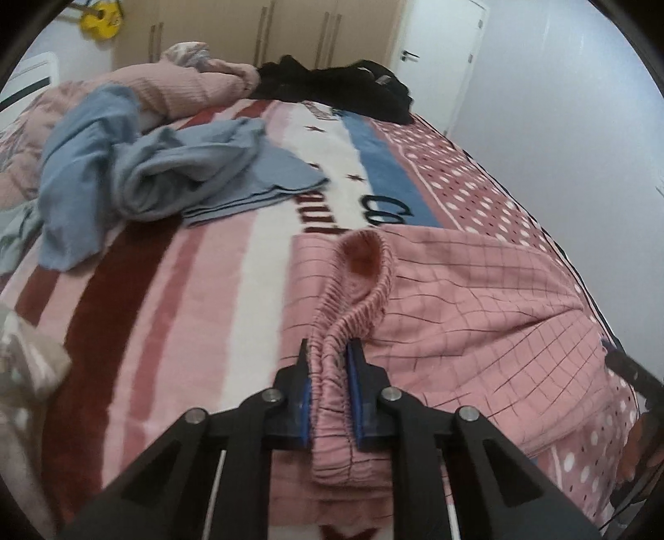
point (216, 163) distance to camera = 0.21 m
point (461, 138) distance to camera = 2.08 m
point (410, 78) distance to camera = 1.79 m
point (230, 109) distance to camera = 0.58 m
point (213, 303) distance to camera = 0.17 m
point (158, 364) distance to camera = 0.13 m
